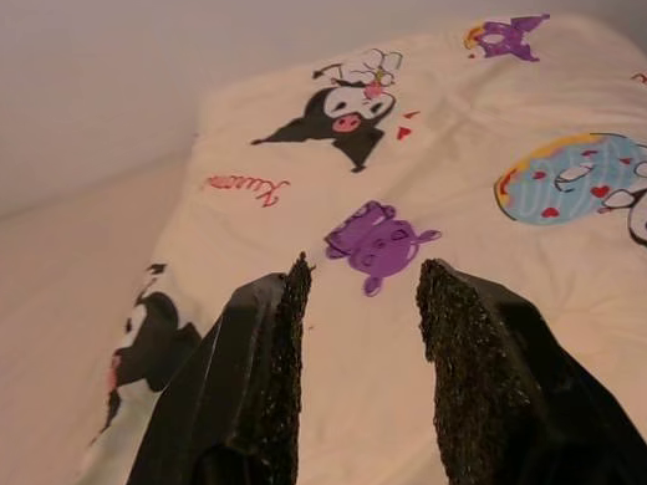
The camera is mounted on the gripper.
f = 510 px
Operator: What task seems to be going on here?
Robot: A gripper with open jaws seems to be reaching towards a piece of fabric printed with cartoon characters, perhaps to handle it.
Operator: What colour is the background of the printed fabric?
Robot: The fabric's background is a pale cream colour.
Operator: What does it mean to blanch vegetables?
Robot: Boil them briefly, then cool them in iced water
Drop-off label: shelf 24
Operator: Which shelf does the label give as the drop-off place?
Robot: Shelf 24
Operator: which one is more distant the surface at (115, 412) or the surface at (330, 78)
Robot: The surface at (330, 78)
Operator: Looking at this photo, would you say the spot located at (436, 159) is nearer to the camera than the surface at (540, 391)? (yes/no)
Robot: No
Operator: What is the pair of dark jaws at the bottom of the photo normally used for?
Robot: They are normally used for gripping and picking up objects.
